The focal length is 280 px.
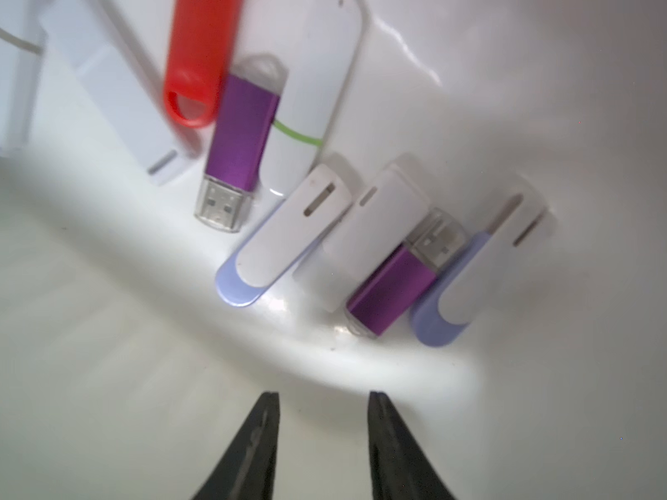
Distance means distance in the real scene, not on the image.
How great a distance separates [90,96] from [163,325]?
0.277 ft

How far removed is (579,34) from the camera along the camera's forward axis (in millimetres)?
88

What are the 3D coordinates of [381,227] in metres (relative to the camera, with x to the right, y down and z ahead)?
(0.017, -0.008, 0.103)

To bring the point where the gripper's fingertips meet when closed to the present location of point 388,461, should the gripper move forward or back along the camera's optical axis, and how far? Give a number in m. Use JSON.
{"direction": "back", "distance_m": 0.024}

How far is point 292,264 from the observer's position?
105 mm

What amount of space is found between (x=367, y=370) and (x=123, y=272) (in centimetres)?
10.9

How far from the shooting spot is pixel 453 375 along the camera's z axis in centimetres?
12.4

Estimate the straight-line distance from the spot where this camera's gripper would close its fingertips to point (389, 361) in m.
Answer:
0.040

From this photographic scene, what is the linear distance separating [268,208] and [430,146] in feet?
0.192

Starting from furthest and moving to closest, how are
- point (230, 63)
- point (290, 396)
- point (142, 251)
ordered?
point (290, 396) > point (142, 251) > point (230, 63)

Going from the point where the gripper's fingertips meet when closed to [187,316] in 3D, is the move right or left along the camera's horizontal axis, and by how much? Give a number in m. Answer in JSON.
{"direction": "left", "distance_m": 0.057}

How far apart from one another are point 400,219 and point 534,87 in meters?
0.054

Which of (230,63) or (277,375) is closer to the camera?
(230,63)

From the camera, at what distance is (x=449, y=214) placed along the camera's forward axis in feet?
0.340

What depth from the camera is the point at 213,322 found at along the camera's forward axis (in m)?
0.117

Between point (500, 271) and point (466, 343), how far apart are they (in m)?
0.031

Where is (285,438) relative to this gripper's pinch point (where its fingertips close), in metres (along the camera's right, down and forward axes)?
(-0.018, 0.034, 0.039)

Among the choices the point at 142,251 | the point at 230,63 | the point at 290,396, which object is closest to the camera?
the point at 230,63

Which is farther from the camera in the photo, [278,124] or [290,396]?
[290,396]

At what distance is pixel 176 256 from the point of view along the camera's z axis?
10.8 centimetres

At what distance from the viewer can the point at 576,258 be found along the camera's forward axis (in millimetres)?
109

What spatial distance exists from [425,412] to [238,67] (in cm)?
14.7

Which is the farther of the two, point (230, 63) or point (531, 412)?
point (531, 412)

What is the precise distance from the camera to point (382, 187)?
9.8 centimetres

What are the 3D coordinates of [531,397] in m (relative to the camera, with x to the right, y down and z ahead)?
(0.084, 0.059, 0.126)

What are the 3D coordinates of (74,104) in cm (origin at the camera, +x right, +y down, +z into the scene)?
(-9.0, -4.7, 9.0)

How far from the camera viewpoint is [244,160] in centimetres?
9.1
